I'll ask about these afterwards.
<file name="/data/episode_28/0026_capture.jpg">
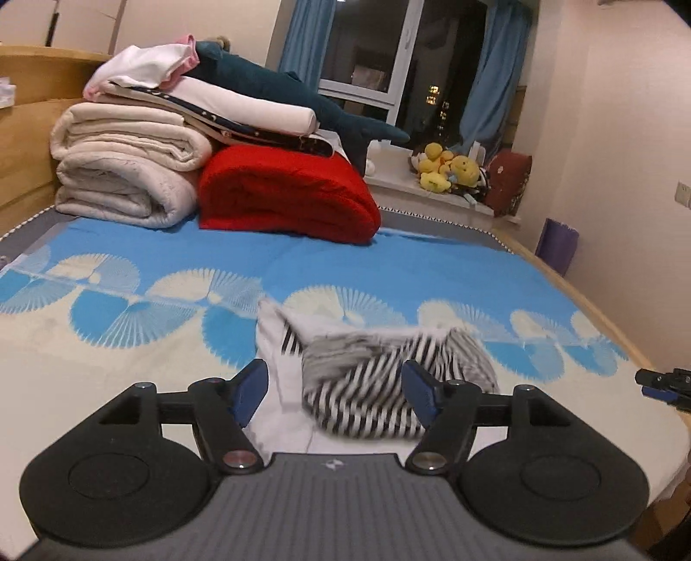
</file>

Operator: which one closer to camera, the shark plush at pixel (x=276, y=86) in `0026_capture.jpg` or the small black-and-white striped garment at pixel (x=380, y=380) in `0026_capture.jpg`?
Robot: Comparing the shark plush at pixel (x=276, y=86) in `0026_capture.jpg` with the small black-and-white striped garment at pixel (x=380, y=380) in `0026_capture.jpg`, the nearer to the camera is the small black-and-white striped garment.
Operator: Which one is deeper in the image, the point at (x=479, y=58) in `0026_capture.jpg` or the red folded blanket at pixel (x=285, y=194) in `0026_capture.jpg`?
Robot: As for the red folded blanket at pixel (x=285, y=194) in `0026_capture.jpg` and the point at (x=479, y=58) in `0026_capture.jpg`, the farther away is the point at (x=479, y=58) in `0026_capture.jpg`.
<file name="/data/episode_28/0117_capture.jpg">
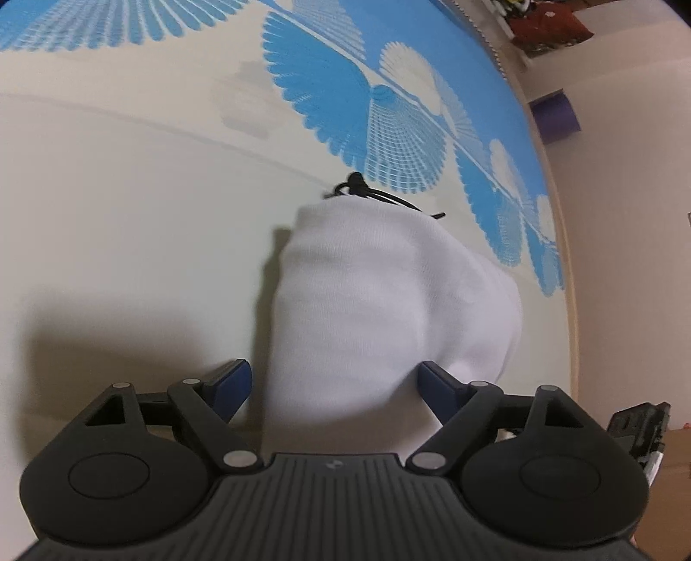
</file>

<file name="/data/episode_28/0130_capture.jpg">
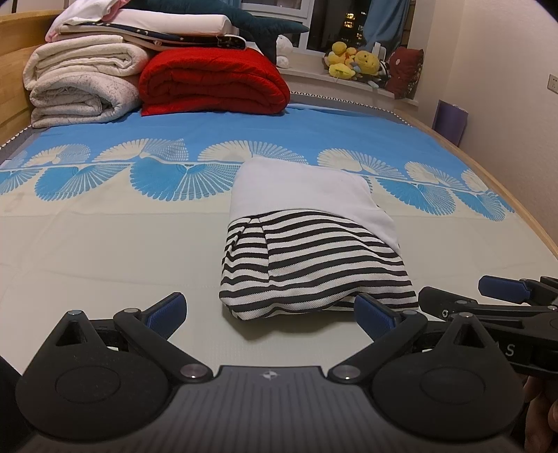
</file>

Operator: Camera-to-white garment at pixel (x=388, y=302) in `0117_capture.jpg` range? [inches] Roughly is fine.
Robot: From where the picture was taken, the white garment at pixel (x=388, y=302) in `0117_capture.jpg` is about 6 in away.
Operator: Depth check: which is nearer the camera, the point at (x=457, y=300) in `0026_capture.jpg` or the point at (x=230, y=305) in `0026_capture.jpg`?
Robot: The nearer to the camera, of the point at (x=457, y=300) in `0026_capture.jpg` and the point at (x=230, y=305) in `0026_capture.jpg`, is the point at (x=230, y=305) in `0026_capture.jpg`.
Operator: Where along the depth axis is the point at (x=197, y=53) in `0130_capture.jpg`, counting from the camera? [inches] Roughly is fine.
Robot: The point at (x=197, y=53) in `0130_capture.jpg` lies at roughly 29 in from the camera.
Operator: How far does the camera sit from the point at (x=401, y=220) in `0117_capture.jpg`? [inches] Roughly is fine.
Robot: The camera's distance to the point at (x=401, y=220) in `0117_capture.jpg` comes out to 6 in.
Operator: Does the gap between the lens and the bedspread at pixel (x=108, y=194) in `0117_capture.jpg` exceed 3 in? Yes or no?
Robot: yes
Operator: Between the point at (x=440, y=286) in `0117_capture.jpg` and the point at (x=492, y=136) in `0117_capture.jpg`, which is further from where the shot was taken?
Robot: Depth comparison of the point at (x=492, y=136) in `0117_capture.jpg` and the point at (x=440, y=286) in `0117_capture.jpg`: the farther is the point at (x=492, y=136) in `0117_capture.jpg`.
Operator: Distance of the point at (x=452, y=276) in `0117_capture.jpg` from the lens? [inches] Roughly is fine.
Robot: From the lens, the point at (x=452, y=276) in `0117_capture.jpg` is about 6 in away.
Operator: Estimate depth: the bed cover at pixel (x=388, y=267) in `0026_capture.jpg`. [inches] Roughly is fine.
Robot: From the lens, the bed cover at pixel (x=388, y=267) in `0026_capture.jpg` is about 37 in away.
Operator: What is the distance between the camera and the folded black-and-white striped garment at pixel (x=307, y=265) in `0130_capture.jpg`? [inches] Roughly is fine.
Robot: Relative to the camera, the folded black-and-white striped garment at pixel (x=307, y=265) in `0130_capture.jpg` sits at a depth of 11 in.
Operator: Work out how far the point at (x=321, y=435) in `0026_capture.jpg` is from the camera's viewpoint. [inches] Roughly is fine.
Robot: From the lens, the point at (x=321, y=435) in `0026_capture.jpg` is about 16 in away.
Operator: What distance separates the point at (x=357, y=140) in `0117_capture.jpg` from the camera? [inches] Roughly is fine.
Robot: The photo places the point at (x=357, y=140) in `0117_capture.jpg` at a depth of 10 in.
